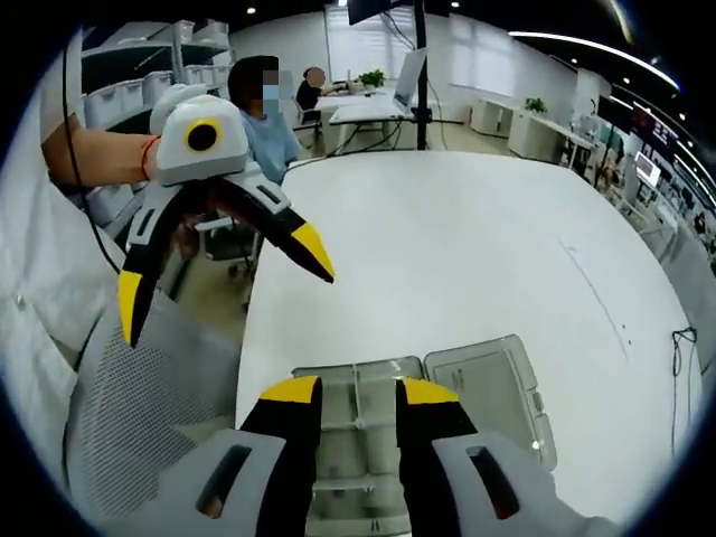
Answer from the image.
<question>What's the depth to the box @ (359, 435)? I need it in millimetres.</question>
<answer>187 millimetres</answer>
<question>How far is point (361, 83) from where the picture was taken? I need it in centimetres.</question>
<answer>232.8 centimetres</answer>
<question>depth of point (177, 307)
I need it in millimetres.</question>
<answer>194 millimetres</answer>
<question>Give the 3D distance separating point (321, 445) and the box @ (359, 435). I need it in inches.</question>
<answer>1.5 inches</answer>
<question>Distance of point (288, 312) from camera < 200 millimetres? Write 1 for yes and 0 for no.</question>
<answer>0</answer>
